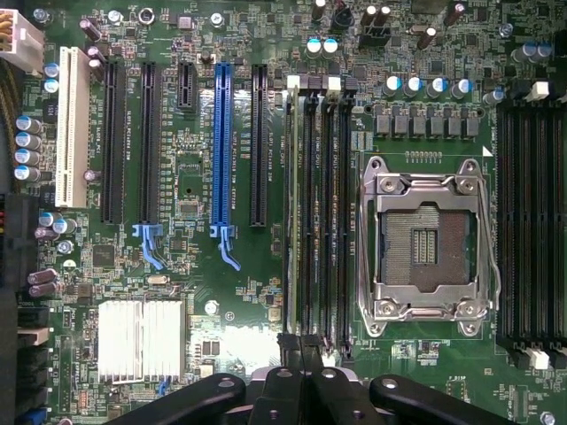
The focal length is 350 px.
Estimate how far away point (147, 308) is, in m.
0.191
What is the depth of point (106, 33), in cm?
20.1
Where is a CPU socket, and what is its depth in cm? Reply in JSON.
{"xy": [423, 245], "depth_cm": 20.0}
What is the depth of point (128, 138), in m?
0.199
